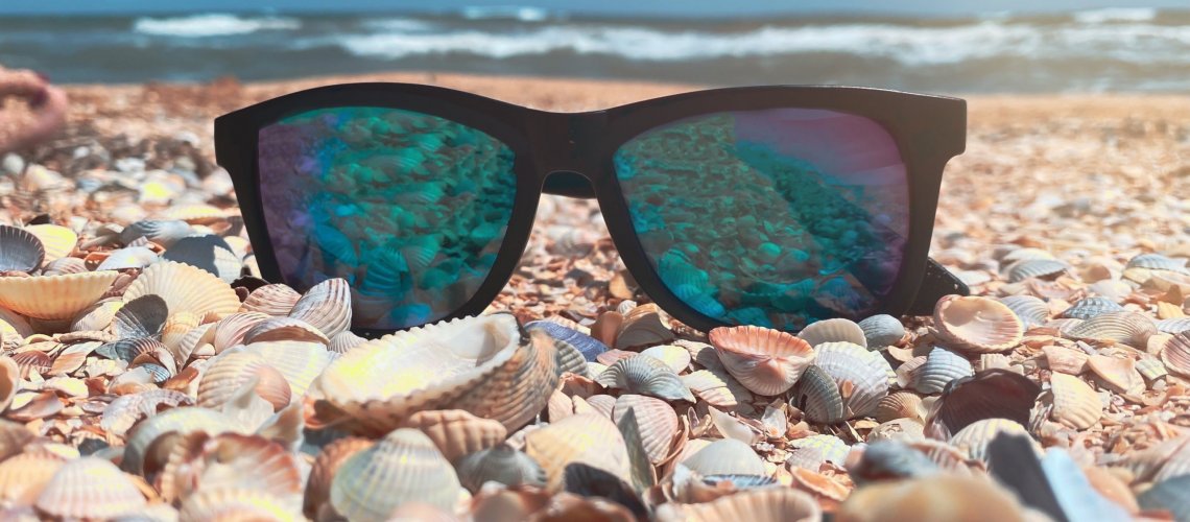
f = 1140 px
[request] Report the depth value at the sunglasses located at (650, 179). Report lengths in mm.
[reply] 225mm.
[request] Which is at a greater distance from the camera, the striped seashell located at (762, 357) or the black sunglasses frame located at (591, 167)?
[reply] The black sunglasses frame.
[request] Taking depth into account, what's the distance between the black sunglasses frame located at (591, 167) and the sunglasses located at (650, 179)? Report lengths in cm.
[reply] 1.2cm.
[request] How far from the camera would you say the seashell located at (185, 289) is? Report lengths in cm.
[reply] 20.5cm.
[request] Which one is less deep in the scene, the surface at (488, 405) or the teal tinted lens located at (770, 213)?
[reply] The surface at (488, 405).
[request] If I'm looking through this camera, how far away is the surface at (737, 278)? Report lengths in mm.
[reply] 226mm.
